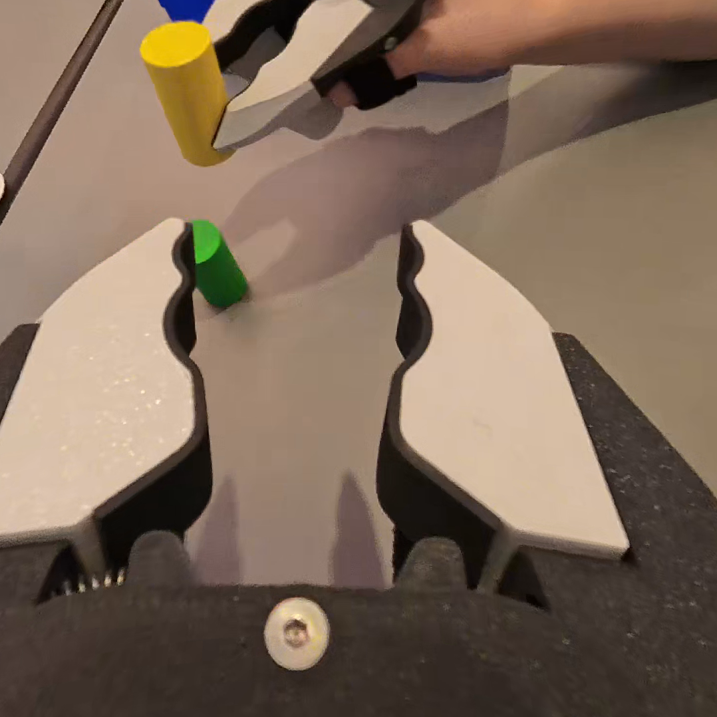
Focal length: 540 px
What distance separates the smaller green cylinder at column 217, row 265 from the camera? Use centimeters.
30.7 centimeters
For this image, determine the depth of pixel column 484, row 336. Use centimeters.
9.5 centimeters
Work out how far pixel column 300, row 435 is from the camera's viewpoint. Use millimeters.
324 millimeters
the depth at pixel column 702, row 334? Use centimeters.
33.0 centimeters
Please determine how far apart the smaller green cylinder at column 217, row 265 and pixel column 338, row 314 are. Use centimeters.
8.4 centimeters
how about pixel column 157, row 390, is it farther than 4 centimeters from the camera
yes
